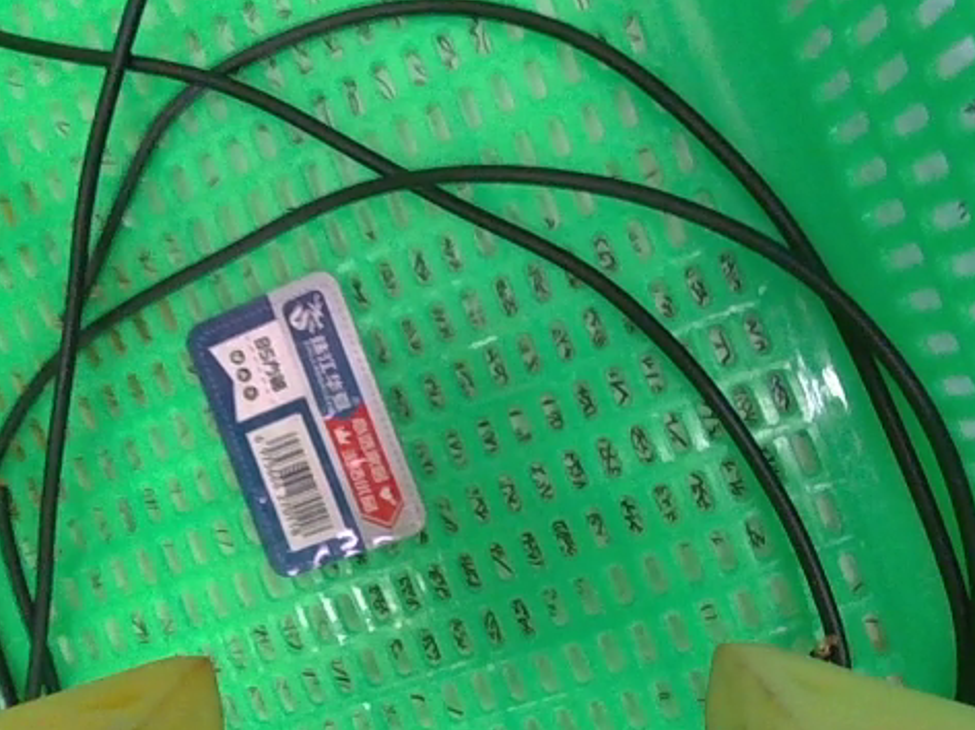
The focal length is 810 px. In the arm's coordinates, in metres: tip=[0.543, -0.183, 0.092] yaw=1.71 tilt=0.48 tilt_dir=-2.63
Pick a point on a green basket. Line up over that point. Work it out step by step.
Green basket: at (466, 710)
Going straight down, the gripper lands at: (522, 573)
Error right in the picture ≈ -0.012 m
Error up in the picture ≈ -0.029 m
Picture right, in the arm's axes = (cos(yaw), sin(yaw)) = (cos(1.71), sin(1.71)) = (-0.139, 0.990)
Picture up, in the arm's axes = (-sin(yaw), cos(yaw)) = (-0.990, -0.139)
Move = error right * picture right + error up * picture up = -0.012 * (-0.139, 0.990) + (-0.029) * (-0.990, -0.139) = (0.030, -0.008) m
Goal = tip + move = (0.543, -0.183) + (0.030, -0.008) = (0.573, -0.191) m
Length of the move = sqrt(0.030^2 + (-0.008)^2) = 0.031 m
Lined up already (within 0.02 m)? 0.031 >= 0.02, so no
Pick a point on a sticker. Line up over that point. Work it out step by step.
Sticker: at (306, 427)
Going straight down, the gripper lands at: (522, 573)
Error right in the picture ≈ -0.042 m
Error up in the picture ≈ 0.029 m
Picture right, in the arm's axes = (cos(yaw), sin(yaw)) = (cos(1.71), sin(1.71)) = (-0.139, 0.990)
Picture up, in the arm's axes = (-sin(yaw), cos(yaw)) = (-0.990, -0.139)
Move = error right * picture right + error up * picture up = -0.042 * (-0.139, 0.990) + 0.029 * (-0.990, -0.139) = (-0.023, -0.046) m
Goal = tip + move = (0.543, -0.183) + (-0.023, -0.046) = (0.520, -0.229) m
Length of the move = sqrt((-0.023)^2 + (-0.046)^2) = 0.051 m
Lined up already (within 0.02 m)? 0.051 >= 0.02, so no
